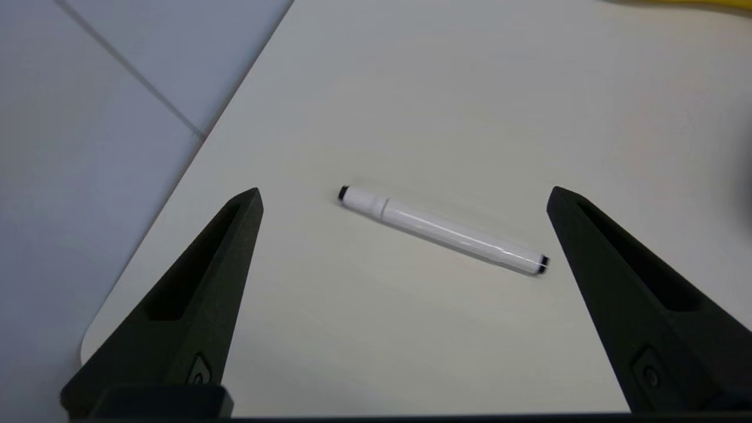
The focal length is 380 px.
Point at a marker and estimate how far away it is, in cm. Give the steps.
Position in the image: (382, 209)
Edge pixels: (339, 193), (546, 269)
Span in pixels = √((546 - 339)² + (269 - 193)²) = 221 px
Real span ≈ 16.0 cm
Distance from the camera = focal length · real span / span in pixels = 380 · 16.0 / 221 = 27.5 cm
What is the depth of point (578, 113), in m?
0.30
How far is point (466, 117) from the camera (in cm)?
31.2
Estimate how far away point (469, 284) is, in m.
0.27
